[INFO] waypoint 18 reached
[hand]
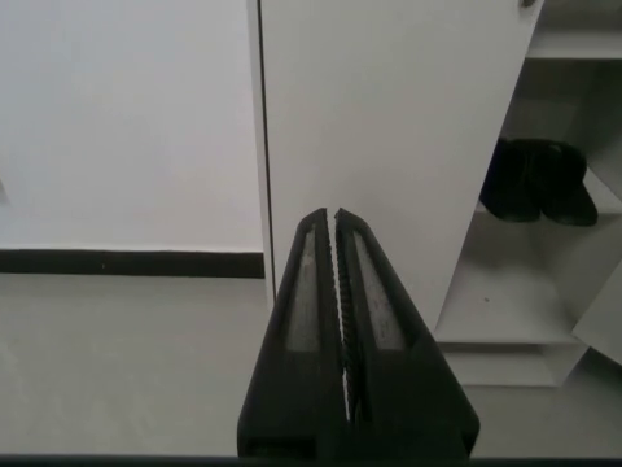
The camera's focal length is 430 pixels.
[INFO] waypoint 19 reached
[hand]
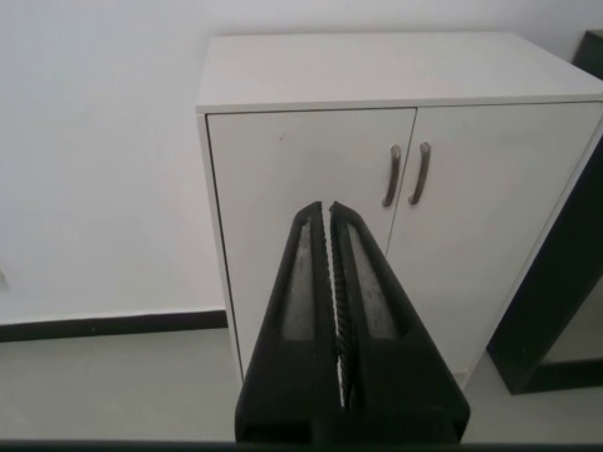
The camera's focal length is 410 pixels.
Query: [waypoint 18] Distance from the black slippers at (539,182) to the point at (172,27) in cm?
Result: Going straight from the point at (172,27) to the black slippers at (539,182) covers 52.8 cm.
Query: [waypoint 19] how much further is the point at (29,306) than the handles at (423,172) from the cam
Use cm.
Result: The difference in camera distance, the point at (29,306) minus the handles at (423,172), is 43.0 cm.
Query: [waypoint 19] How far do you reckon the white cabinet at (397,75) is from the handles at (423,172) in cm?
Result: Measured point to point, the white cabinet at (397,75) and the handles at (423,172) are 11.4 cm apart.
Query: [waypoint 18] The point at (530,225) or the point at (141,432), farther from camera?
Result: Ranking the point at (530,225) and the point at (141,432) by depth, the farther comes out as the point at (530,225).
